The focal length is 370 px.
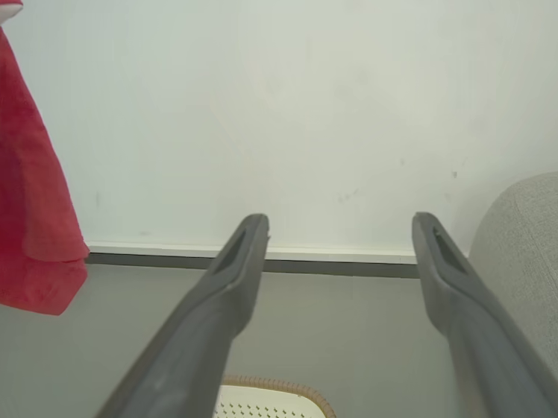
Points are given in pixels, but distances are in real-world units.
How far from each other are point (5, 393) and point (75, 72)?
1.941ft

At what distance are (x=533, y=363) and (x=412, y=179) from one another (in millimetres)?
600

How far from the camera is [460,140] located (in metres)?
0.553

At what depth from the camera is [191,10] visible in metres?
0.578

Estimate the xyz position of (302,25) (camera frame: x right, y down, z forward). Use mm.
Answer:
(33, -278, 535)

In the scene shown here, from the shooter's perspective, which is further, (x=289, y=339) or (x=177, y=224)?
(x=177, y=224)

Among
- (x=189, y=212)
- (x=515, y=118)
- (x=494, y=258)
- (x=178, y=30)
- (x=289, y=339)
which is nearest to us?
(x=494, y=258)

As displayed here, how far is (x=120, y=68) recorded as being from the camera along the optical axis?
2.227 ft

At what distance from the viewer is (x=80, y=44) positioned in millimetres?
677

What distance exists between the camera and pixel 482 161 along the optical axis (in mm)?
559

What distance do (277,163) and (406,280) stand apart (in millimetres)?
365

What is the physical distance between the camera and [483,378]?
59mm

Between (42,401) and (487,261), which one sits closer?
(487,261)

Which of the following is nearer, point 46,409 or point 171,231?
point 46,409

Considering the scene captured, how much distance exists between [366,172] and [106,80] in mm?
498

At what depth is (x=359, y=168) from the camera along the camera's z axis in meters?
0.641

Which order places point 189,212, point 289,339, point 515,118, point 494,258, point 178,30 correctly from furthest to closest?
point 189,212 > point 289,339 > point 178,30 > point 515,118 > point 494,258

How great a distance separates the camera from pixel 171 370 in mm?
67

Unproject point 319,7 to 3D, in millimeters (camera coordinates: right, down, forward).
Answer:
(57, -296, 512)

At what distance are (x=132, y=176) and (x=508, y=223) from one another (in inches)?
28.22

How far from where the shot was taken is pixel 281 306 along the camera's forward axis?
2.520 feet

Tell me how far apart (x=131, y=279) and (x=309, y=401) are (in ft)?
2.043

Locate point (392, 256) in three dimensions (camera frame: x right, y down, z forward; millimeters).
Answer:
(230, 100, 719)
